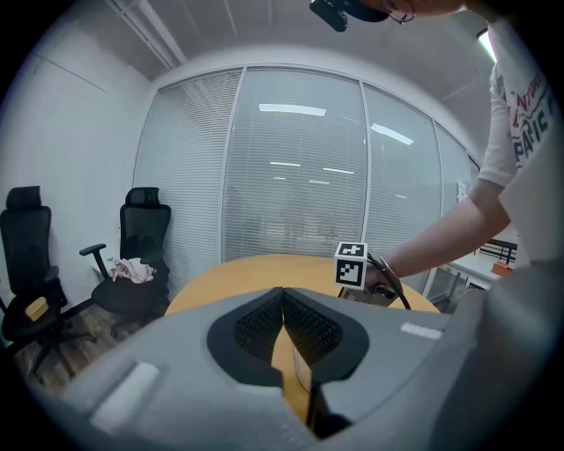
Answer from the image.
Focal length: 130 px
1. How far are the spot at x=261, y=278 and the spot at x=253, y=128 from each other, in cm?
105.1 cm
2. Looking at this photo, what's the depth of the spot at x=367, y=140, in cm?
88.8 cm
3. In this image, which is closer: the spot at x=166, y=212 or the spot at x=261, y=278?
The spot at x=261, y=278
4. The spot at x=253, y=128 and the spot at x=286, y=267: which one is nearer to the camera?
The spot at x=286, y=267
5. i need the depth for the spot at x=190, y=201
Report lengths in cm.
95.5 cm
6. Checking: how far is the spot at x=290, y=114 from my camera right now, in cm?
88.2 cm
